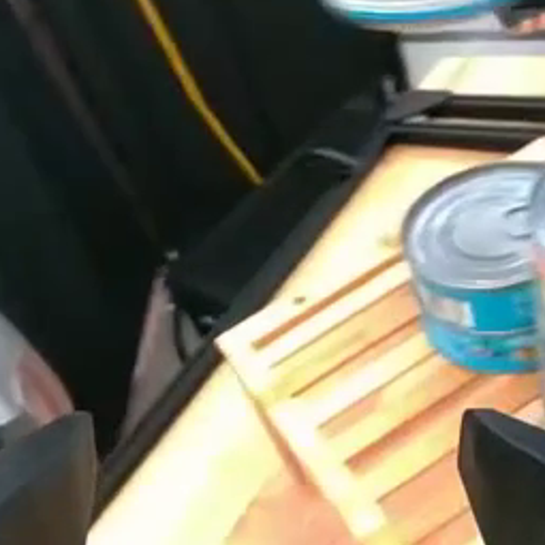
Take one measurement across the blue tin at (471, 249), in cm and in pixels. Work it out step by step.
Real size ≈ 9.9 cm
Endpoints: (467, 368), (474, 167)
Size in the image = sqrt((474 - 467)^2 + (368 - 167)^2) = 201 px
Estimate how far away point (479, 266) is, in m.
0.294
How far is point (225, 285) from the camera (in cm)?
118.6
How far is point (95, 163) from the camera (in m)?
1.934
